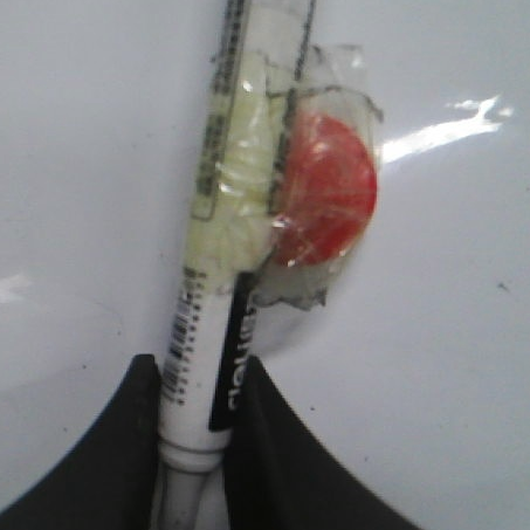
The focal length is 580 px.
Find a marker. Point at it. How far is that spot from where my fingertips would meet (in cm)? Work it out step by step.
Where the fingertips would meet: at (195, 398), depth ≈ 11.6 cm
Marker: at (270, 8), depth ≈ 9.0 cm
Forward = object depth − fingertip depth = 9.0 − 11.6 = -2.6 cm
Right of the fingertips ≈ 1.2 cm
Down from the fingertips ≈ -6.8 cm
Straight-line distance = √(forward² + right² + down²) = √((-2.6)² + 1.2² + (-6.8)²) = 7.4 cm
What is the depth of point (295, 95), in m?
0.094
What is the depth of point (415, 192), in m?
0.118
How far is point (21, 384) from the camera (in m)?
0.129
